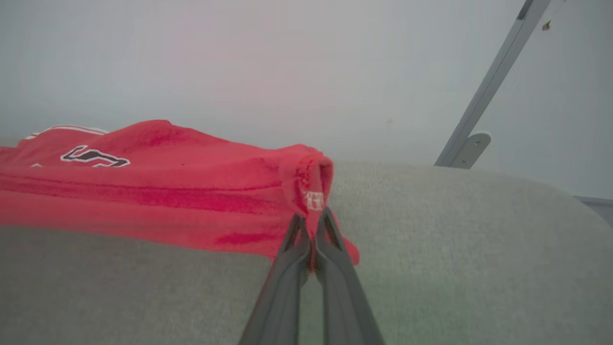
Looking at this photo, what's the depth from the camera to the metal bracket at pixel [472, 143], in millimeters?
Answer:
Close to 410 mm.
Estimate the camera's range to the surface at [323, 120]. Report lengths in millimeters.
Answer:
It's 394 mm away.
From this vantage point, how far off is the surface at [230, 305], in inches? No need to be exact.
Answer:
About 7 in.
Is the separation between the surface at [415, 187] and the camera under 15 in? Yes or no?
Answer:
Yes
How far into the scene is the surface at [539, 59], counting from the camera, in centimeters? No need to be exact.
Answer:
30 cm.
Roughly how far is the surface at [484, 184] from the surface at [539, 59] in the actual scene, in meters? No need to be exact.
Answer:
Close to 0.21 m.
